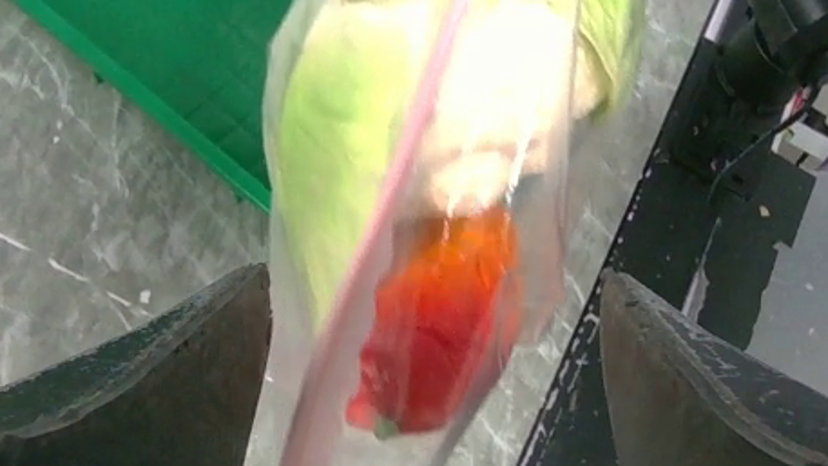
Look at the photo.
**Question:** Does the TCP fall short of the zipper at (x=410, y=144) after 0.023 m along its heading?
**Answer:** Yes.

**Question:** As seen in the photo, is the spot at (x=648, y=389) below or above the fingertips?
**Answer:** Below.

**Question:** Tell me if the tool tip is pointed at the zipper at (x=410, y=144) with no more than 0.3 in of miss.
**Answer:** No.

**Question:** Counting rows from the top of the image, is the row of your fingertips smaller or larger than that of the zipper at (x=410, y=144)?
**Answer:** Larger.

